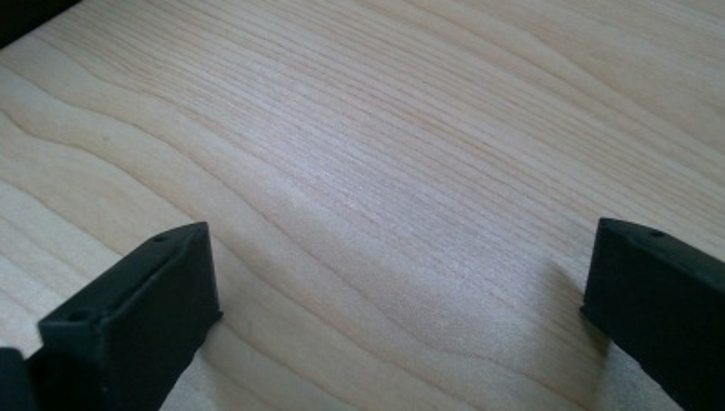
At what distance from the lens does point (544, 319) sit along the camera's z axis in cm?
9.6

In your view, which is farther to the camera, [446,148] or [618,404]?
[446,148]

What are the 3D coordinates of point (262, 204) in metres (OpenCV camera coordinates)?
(-0.028, 0.000, 0.111)

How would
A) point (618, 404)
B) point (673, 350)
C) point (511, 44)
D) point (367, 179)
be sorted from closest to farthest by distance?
point (673, 350)
point (618, 404)
point (367, 179)
point (511, 44)

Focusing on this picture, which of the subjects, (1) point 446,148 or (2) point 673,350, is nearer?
(2) point 673,350

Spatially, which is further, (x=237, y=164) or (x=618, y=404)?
(x=237, y=164)

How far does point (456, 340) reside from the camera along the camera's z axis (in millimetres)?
94

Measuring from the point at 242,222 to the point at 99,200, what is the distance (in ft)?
0.138

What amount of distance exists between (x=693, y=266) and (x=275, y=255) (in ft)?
0.285

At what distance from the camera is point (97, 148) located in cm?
11.9

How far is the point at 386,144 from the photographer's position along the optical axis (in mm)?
120

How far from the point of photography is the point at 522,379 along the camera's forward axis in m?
0.090

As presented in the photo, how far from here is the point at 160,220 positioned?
108 mm

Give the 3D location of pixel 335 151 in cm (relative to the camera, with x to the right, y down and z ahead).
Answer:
(-0.8, -1.6, 11.9)

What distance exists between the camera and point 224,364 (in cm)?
9.1

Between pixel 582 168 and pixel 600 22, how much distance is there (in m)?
0.069

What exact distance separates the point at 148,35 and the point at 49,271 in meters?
0.089

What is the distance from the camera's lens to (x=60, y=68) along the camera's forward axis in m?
0.135

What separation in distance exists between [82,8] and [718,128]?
0.740ft

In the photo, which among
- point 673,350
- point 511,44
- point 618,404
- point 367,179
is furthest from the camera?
point 511,44

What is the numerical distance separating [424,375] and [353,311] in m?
0.022

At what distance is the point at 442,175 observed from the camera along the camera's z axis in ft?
0.377

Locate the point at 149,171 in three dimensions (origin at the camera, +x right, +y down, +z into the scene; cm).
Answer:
(-6.2, -1.0, 11.6)
